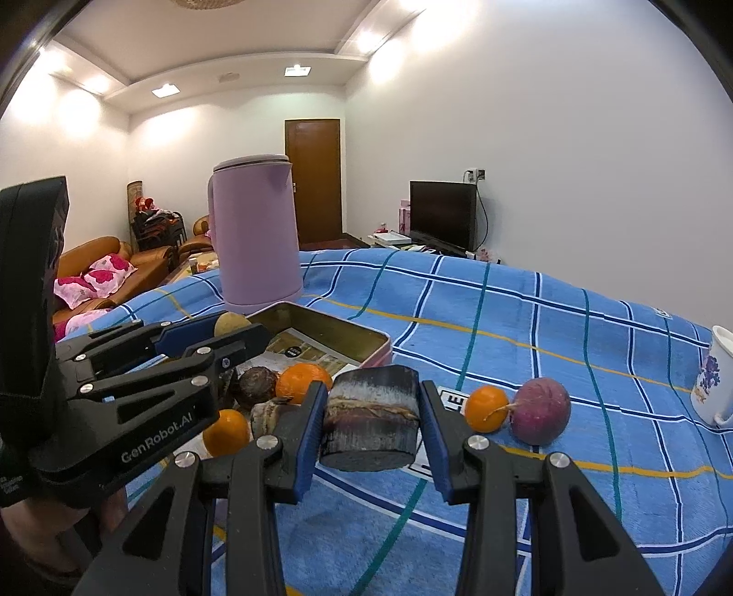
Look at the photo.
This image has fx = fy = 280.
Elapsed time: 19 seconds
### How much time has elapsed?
19 seconds

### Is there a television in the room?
Yes, there is a television by the wall at the back.

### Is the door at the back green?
No, the door at the back is brown.

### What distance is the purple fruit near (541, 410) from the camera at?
6.4 in

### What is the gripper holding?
A dark, cylindrical chunk

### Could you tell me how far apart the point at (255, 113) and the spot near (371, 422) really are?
184.3 in

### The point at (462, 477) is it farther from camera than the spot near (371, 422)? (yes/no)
no

